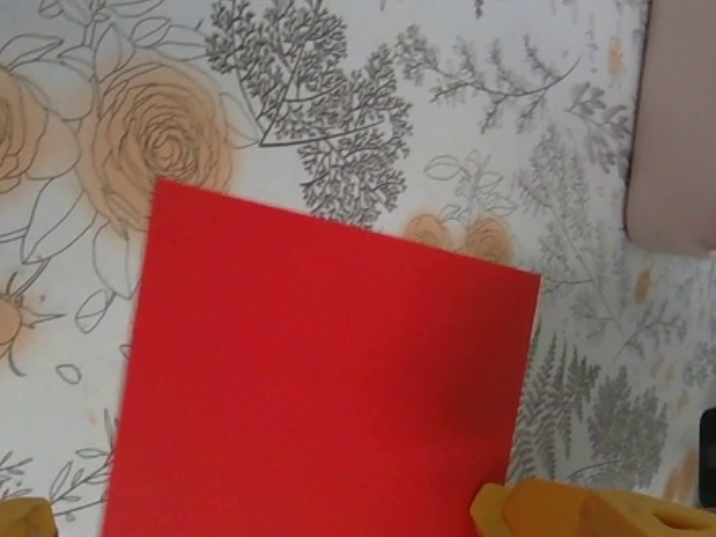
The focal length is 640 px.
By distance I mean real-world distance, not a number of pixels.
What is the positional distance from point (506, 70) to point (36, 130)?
0.182 m

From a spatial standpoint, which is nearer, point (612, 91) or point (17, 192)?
point (17, 192)

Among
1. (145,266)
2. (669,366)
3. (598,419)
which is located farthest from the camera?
(669,366)

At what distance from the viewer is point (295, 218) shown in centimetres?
17.9

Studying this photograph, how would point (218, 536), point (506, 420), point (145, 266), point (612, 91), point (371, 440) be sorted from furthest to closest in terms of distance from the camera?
point (612, 91)
point (506, 420)
point (371, 440)
point (218, 536)
point (145, 266)

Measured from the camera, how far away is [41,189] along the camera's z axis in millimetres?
126

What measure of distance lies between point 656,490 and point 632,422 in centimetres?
9.0

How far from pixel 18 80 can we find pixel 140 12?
3.2 cm

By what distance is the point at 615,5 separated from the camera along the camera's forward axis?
317 mm

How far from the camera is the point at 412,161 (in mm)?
215

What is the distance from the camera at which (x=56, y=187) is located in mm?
128

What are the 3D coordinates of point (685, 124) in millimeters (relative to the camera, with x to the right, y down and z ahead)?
(161, -71, 330)

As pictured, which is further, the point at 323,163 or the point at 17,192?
the point at 323,163

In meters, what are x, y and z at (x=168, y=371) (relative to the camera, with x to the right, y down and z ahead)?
(-0.046, 0.025, 0.153)

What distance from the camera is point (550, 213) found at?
291mm

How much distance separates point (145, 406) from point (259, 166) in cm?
6.7

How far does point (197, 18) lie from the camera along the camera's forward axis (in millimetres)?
149

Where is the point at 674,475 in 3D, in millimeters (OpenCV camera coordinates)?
(231, 153, 484)

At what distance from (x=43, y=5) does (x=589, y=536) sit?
13.4cm

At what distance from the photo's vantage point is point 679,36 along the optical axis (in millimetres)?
333

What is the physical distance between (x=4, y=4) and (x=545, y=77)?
0.216m

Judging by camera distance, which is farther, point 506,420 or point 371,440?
point 506,420

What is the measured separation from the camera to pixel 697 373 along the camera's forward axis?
495mm
